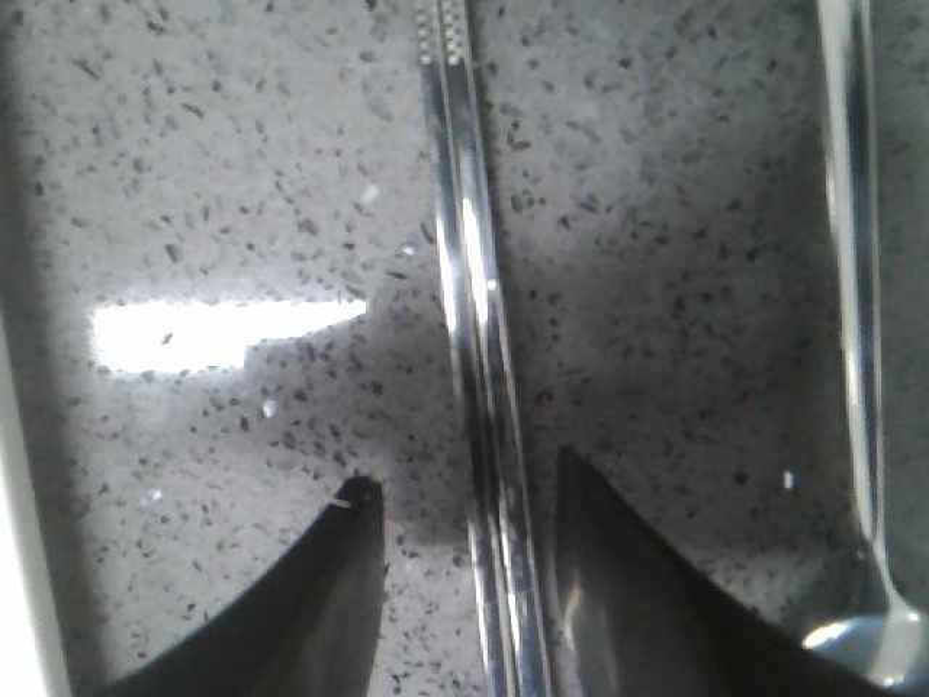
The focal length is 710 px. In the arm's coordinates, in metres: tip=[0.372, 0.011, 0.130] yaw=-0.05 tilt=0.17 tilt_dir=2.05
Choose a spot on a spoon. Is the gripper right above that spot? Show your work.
Spoon: at (878, 642)
Spot straight below the gripper: (485, 479)
Offset right in the image ≈ 0.076 m
Offset up in the image ≈ -0.035 m
Image right, in the arm's axes = (cos(yaw), sin(yaw)) = (cos(-0.05), sin(-0.05)) = (0.999, -0.050)
Image up, in the arm's axes = (-sin(yaw), cos(yaw)) = (0.050, 0.999)
Move = offset right * image right + offset up * image up = 0.076 * (0.999, -0.050) + (-0.035) * (0.050, 0.999) = (0.074, -0.039) m
New position = tip + move = (0.372, 0.011) + (0.074, -0.039) = (0.446, -0.028) m
Length of the move = sqrt(0.074^2 + (-0.039)^2) = 0.084 m
Lined up (within 0.02 m)? 0.084 >= 0.02, so no
